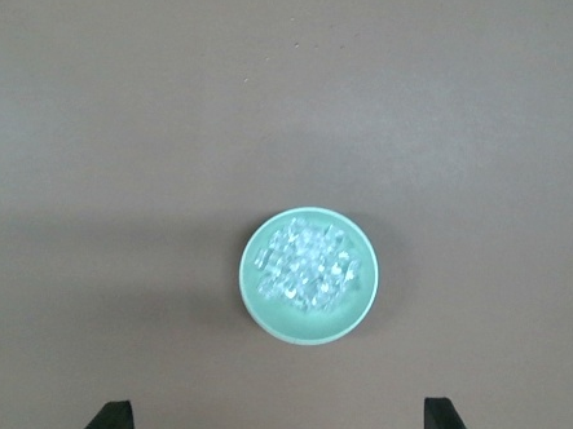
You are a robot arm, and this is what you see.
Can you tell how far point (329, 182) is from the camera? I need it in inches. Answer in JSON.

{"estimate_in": 20.7}

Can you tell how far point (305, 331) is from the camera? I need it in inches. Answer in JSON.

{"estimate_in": 19.9}

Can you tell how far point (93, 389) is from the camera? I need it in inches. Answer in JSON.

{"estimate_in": 22.0}

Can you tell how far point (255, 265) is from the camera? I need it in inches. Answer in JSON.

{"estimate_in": 20.0}

